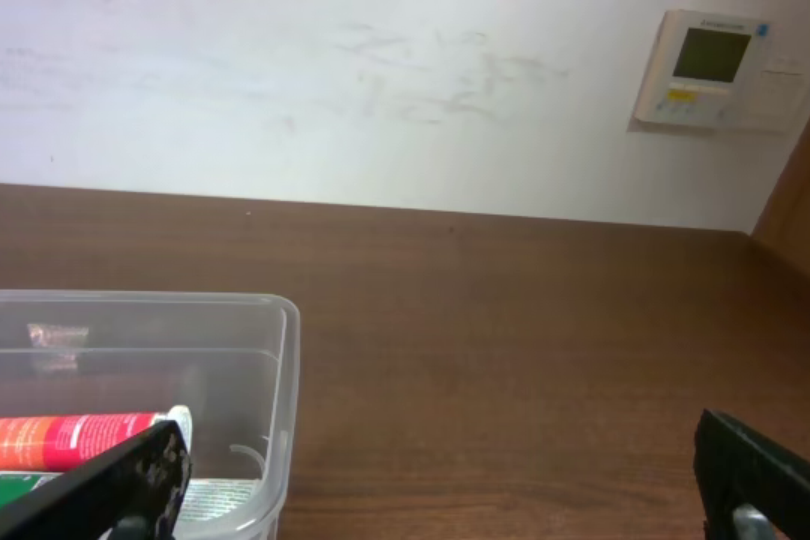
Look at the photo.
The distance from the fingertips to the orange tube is 24.8 cm.
